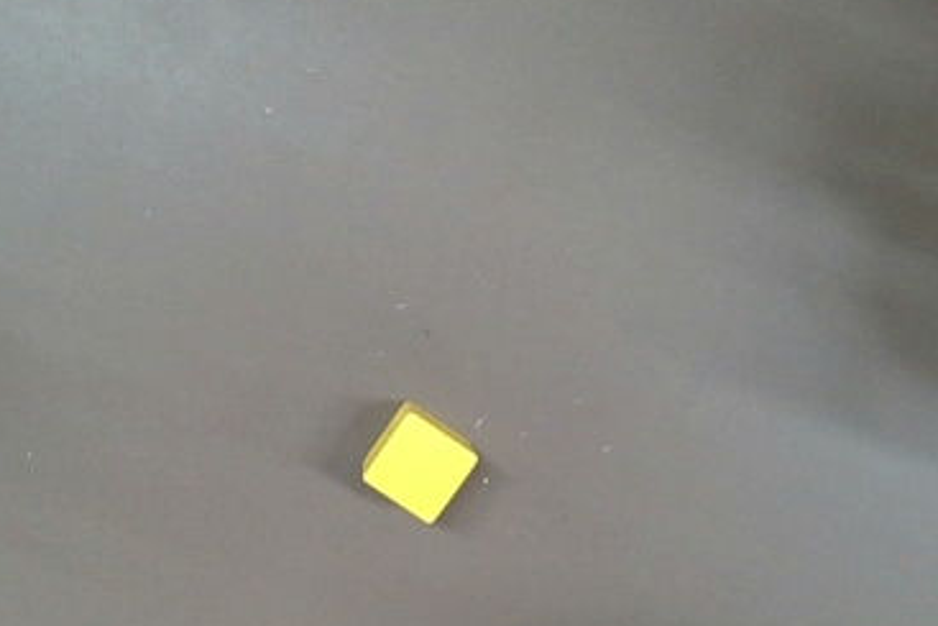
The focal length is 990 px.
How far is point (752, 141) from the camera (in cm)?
59.1
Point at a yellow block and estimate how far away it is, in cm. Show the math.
Pixel: (422, 461)
Edge pixels: (382, 437), (458, 489)
Size in the image = √((458 − 382)² + (489 − 437)²) = 92 px
True size ≈ 5.4 cm
Depth = focal length × true size ÷ size in the image = 990 × 5.4 ÷ 92 = 58.1 cm
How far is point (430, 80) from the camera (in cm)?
59.1
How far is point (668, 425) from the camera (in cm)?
61.8
